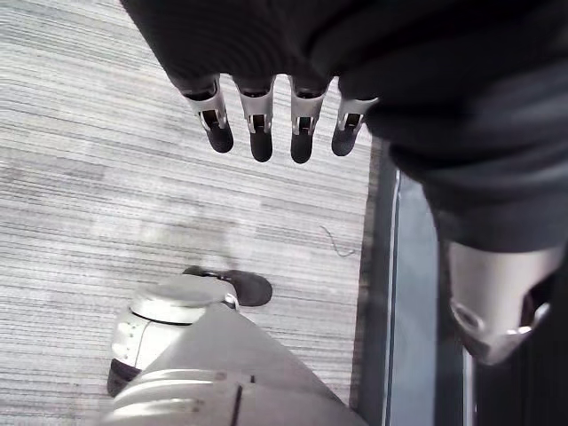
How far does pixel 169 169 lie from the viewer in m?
0.582

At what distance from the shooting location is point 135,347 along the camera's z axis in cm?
22.1

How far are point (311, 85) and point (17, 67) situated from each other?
75.2 cm

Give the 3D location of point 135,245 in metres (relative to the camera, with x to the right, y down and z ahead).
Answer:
(-0.316, 0.049, 0.545)

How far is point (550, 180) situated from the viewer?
6.1 centimetres

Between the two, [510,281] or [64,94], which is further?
[64,94]

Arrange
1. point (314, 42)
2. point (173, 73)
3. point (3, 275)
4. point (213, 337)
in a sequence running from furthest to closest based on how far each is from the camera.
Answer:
1. point (3, 275)
2. point (213, 337)
3. point (173, 73)
4. point (314, 42)

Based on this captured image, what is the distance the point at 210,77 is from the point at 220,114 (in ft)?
0.151

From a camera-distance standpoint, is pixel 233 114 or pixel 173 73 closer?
pixel 173 73

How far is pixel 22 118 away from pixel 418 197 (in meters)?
0.814

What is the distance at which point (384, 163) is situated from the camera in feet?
2.240

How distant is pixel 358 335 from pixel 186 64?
0.649 m

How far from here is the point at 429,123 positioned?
2.51 inches

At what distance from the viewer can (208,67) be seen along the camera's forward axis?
0.086m

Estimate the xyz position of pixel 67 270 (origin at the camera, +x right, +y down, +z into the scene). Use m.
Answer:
(-0.424, 0.093, 0.511)

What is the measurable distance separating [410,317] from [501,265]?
491mm

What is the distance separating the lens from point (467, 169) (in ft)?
0.214

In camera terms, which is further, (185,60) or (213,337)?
(213,337)

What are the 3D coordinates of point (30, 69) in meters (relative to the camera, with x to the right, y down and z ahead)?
(-0.531, -0.308, 0.539)

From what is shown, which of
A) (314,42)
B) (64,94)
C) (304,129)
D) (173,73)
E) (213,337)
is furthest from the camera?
(64,94)

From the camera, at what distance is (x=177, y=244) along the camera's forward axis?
564 millimetres

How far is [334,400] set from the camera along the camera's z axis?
5.53 inches

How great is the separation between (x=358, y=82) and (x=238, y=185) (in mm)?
564
